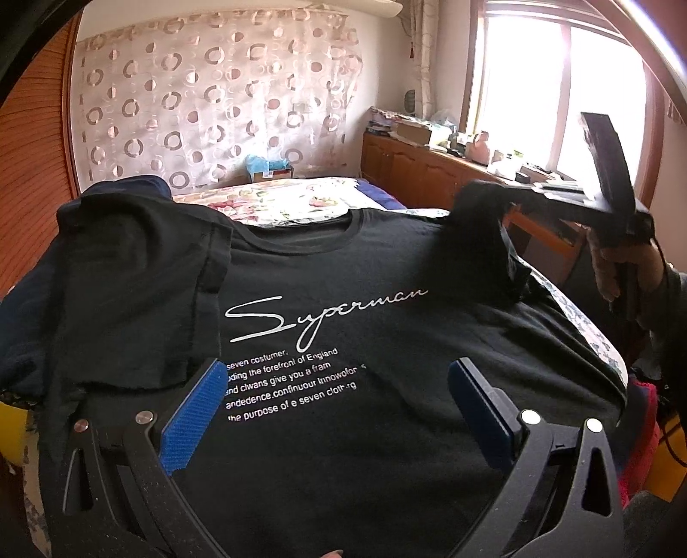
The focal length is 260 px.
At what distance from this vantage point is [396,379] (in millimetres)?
186

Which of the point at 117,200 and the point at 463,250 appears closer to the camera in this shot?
the point at 117,200

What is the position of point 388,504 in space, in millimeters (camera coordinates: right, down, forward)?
(30, 123, 113)

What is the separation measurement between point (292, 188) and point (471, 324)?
1.242m

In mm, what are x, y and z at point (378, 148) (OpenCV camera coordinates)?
(350, -1154, 1944)

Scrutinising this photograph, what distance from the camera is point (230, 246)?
0.914ft

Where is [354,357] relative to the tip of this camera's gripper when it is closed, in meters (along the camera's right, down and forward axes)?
(0.014, 0.018, 0.069)

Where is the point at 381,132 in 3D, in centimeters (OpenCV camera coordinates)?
(37.9, -130.4, 190.8)

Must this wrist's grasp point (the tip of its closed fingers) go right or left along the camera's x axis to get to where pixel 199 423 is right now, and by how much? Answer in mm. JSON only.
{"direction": "left", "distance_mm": 51}

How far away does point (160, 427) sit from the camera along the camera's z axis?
0.197ft

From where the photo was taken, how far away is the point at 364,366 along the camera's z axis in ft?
0.636

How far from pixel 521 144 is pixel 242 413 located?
6.926 ft

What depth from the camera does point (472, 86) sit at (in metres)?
1.355

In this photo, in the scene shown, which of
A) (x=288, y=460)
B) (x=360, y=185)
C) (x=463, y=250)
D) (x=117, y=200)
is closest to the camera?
(x=288, y=460)

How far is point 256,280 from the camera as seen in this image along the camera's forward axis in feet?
0.846

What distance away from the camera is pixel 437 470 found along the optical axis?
12.9 centimetres

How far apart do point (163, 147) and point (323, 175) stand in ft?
4.396

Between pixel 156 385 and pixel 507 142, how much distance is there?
2183 mm

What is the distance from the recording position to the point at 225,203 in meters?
1.082

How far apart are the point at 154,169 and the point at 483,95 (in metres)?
2.530

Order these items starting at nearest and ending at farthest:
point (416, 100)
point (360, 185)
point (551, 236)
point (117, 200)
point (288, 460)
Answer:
point (288, 460)
point (117, 200)
point (551, 236)
point (360, 185)
point (416, 100)

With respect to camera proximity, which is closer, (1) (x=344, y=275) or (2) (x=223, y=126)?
(1) (x=344, y=275)

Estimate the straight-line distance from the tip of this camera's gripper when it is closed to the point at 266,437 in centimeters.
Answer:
7.3

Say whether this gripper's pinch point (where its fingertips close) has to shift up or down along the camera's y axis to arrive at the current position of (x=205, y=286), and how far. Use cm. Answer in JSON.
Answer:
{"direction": "up", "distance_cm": 3.7}

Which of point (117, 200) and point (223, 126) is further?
point (223, 126)

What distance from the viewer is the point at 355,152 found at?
2113 mm

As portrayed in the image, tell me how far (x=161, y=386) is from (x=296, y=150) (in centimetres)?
211.5
